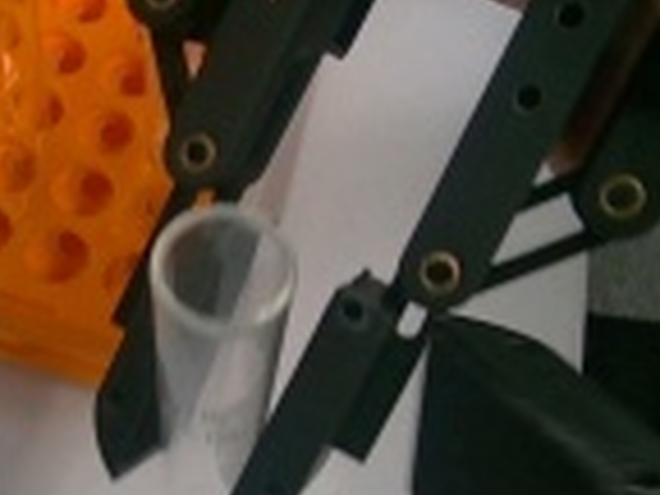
Prompt: which one is more distant the point at (538, 75) or the point at (561, 391)
Response: Looks like the point at (538, 75).

Prompt: Roughly how far is the point at (584, 277) from the point at (538, 75) in the actual scene? Report lengths in inches.
Response: Just about 9.7 inches.

Prompt: From this vantage point, how far off is the point at (584, 277)? Report lengths in inches.
Response: It's 14.5 inches away.

Prompt: Say whether the point at (382, 336) sits closer to the lens than the point at (368, 93) does. True or false?
Response: True.

Prompt: Looking at this photo, what's the depth of the point at (497, 16)? Report lengths in inches.
Response: The camera is 16.8 inches from the point at (497, 16).

Prompt: From where this photo was taken, how far away is the point at (20, 126)? Report lengths in inches.
Response: Depth: 11.2 inches.

